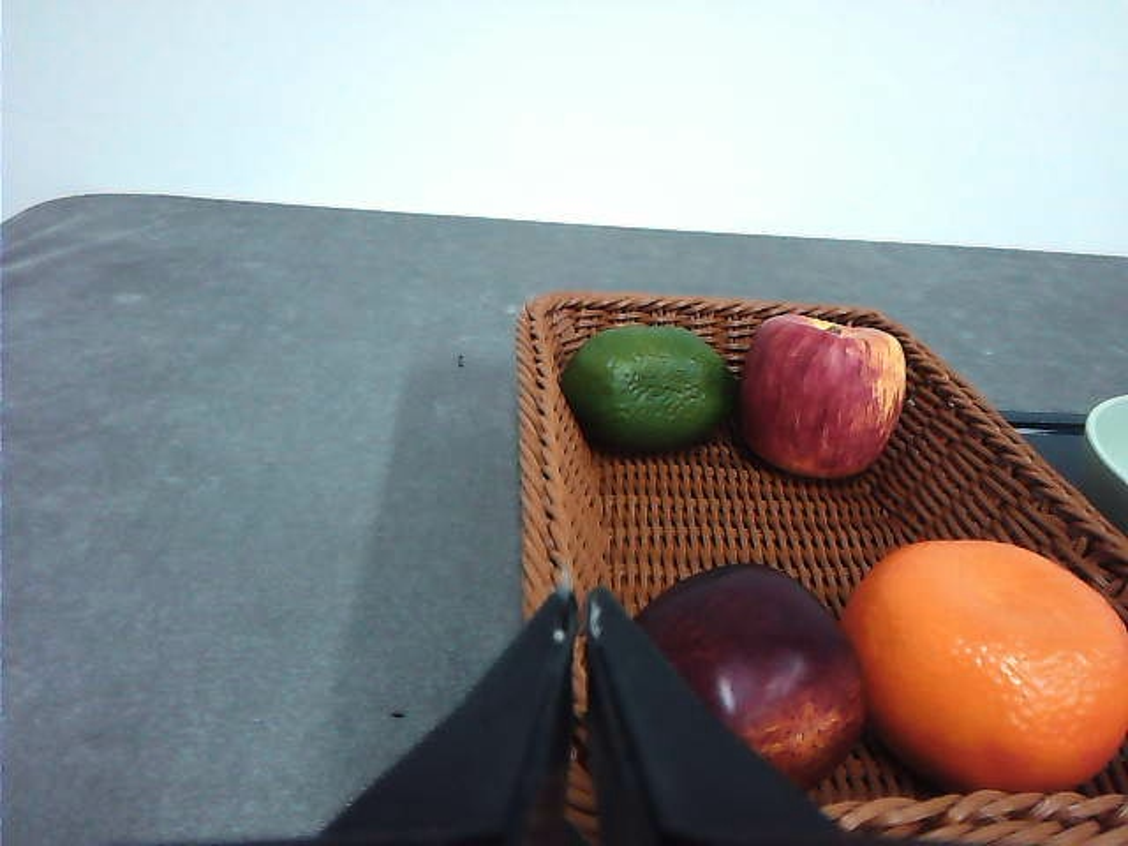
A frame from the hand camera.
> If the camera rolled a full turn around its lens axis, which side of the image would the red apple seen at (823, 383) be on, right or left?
Right.
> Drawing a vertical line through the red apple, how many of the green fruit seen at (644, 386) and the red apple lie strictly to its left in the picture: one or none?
One.
